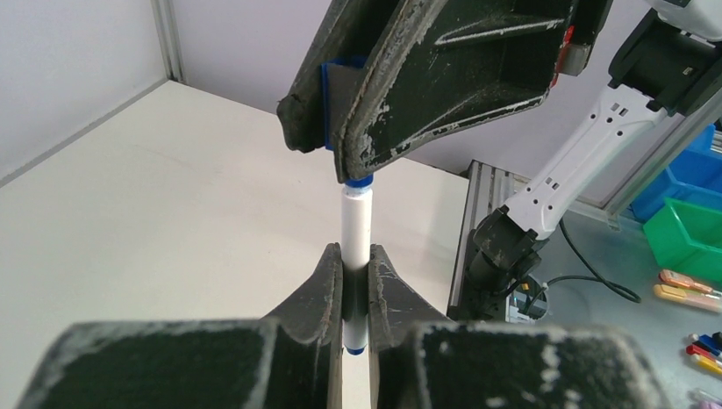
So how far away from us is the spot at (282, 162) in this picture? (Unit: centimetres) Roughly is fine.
73 cm.

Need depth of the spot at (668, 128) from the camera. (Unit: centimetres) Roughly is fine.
Depth: 66 cm.

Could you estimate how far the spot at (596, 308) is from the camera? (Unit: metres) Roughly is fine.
Roughly 0.61 m.

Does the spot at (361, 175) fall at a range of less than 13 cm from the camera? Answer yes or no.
yes

